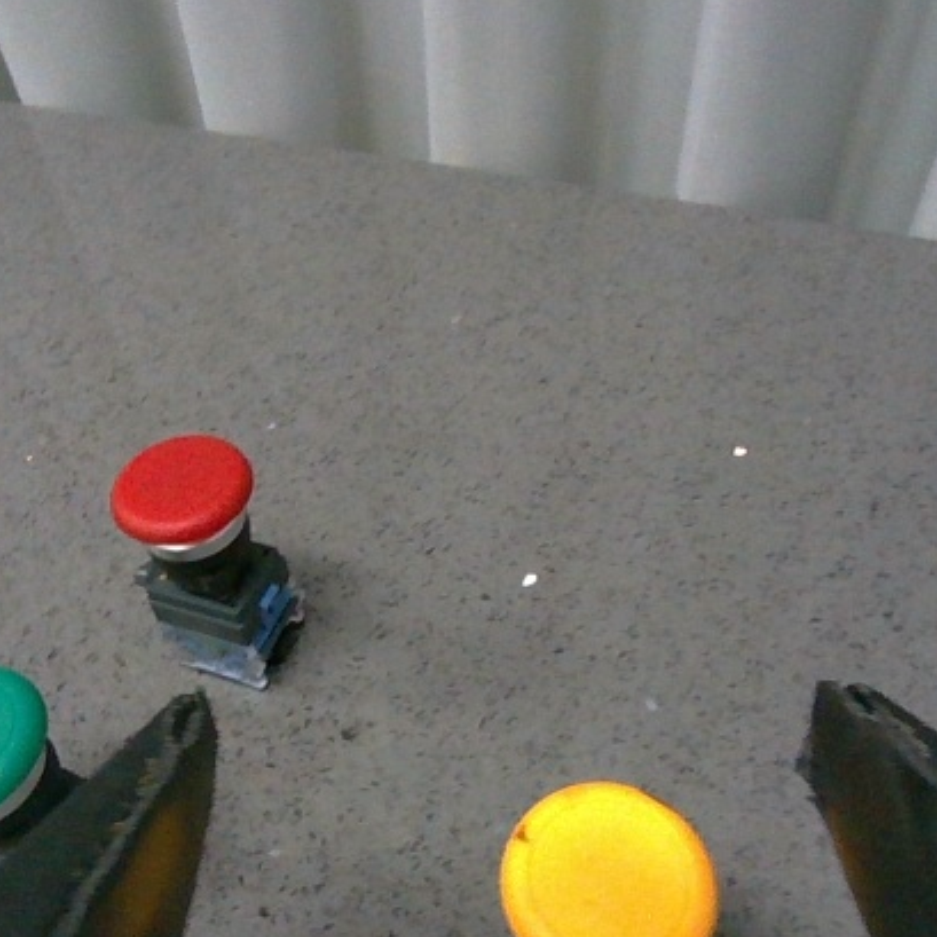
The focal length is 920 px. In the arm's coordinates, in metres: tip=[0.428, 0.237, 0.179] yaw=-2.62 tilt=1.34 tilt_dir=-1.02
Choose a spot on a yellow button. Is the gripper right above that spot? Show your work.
Yellow button: pixel (605, 887)
Where the gripper would land: below the image
Gap right in the image ≈ 0.020 m
Gap up in the image ≈ 0.015 m
Image right, in the arm's axes = (cos(yaw), sin(yaw)) = (cos(-2.62), sin(-2.62)) = (-0.867, -0.498)
Image up, in the arm's axes = (-sin(yaw), cos(yaw)) = (0.498, -0.867)
Move = gap right · image right + gap up · image up = 0.020 · (-0.867, -0.498) + 0.015 · (0.498, -0.867) = (-0.010, -0.023) m
Target = tip + move = (0.428, 0.237) + (-0.010, -0.023) = (0.418, 0.214) m
Length of the move = √((-0.010)² + (-0.023)²) = 0.025 m
Lined up (within 0.02 m)? 0.025 ≥ 0.02, so no
